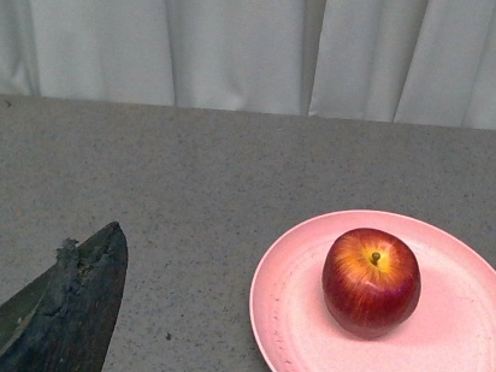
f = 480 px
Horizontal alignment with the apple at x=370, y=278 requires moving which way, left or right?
right
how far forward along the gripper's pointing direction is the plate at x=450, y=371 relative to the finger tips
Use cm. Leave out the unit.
15.7
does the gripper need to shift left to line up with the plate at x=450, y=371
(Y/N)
N
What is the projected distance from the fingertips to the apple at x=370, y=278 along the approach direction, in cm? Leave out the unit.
18.6
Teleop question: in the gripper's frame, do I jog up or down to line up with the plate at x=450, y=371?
down
